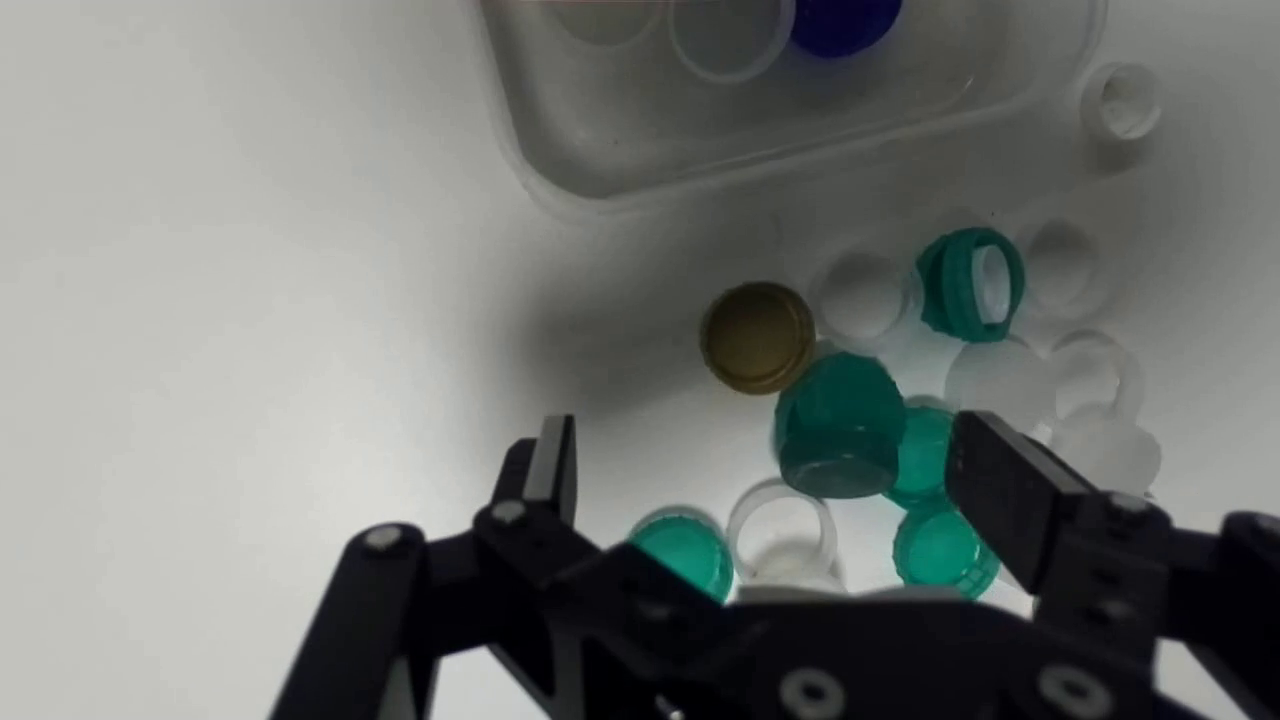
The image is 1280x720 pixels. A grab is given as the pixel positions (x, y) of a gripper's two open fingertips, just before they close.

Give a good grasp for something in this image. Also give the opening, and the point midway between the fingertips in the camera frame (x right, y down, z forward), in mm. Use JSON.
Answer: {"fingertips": [[956, 367], [973, 199]], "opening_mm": 62, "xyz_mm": [124, -27, 252]}

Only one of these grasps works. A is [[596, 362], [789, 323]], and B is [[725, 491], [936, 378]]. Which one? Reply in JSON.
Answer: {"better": "B", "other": "finger_hits_object"}

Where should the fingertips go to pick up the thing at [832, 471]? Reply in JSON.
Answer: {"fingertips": [[738, 406], [921, 361]]}

